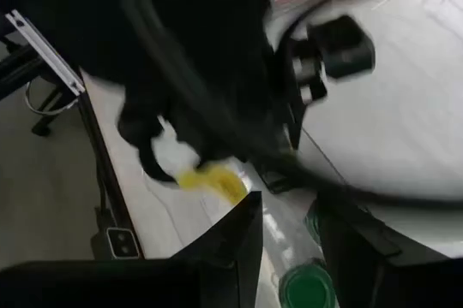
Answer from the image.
Which way to the green lid at pixel [309, 287] from the tool tip, left or right?
A. left B. right
B
Which way, up or down in the wrist camera picture, should the jaws move so they point straight at the green lid at pixel [309, 287]?
A. down B. up
A
Estimate depth: the green lid at pixel [309, 287].
A. 4.4 inches B. 8.4 inches
B
